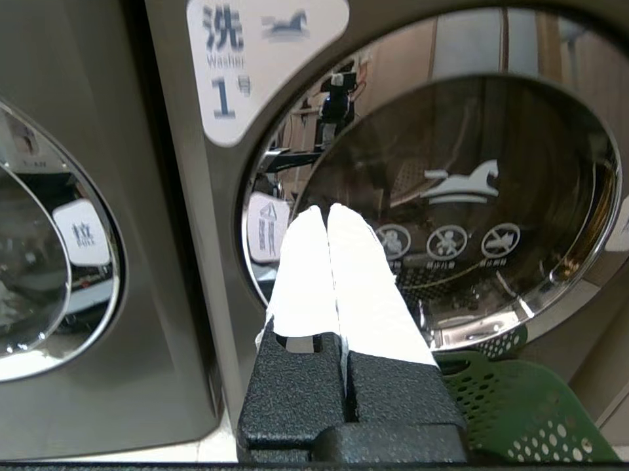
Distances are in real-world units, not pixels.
- dist the point at (27,335) to the point at (63,328): 5.6 cm
- the point at (27,335) range from camera: 60.6 cm
- true distance the point at (103,398) to the point at (100,410): 3.9 cm
- true distance the point at (214,231) to the point at (236,350): 24.2 cm
- distance to the point at (236,350) minus distance to the point at (214,231): 14.8 cm
- nearer item, the point at (103,398) vs the point at (63,328): The point at (63,328)
- the point at (203,294) depth from viewpoint: 67.7 cm
